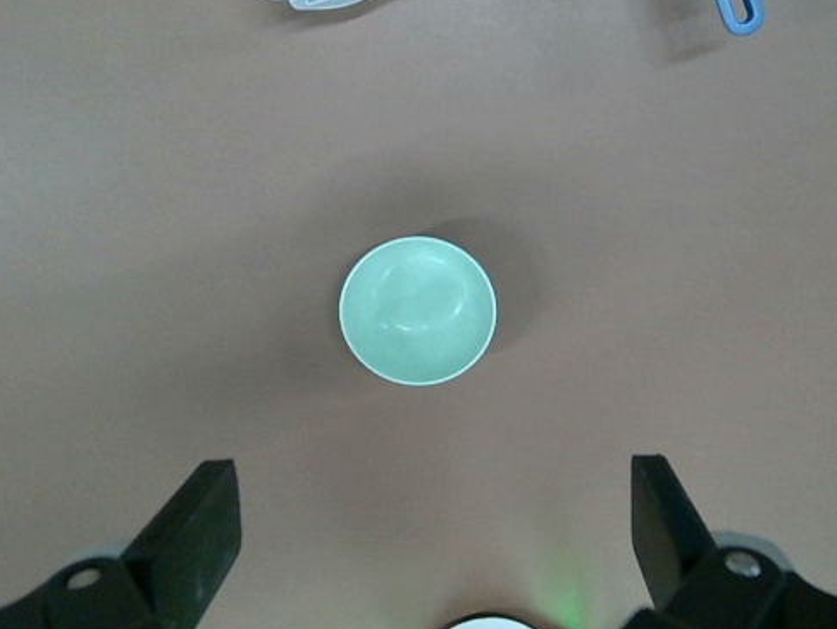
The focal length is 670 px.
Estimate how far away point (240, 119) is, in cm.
57.9
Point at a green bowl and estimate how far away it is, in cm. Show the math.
Position in the image: (415, 311)
Opposite edges: (340, 311), (495, 311)
Apparent size = 495 - 340 = 155 px
Actual size ~ 13.7 cm
Depth = focal length * actual size / apparent size = 670 * 13.7 / 155 = 59.2 cm
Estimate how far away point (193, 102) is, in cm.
57.4
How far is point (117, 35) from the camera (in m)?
0.56
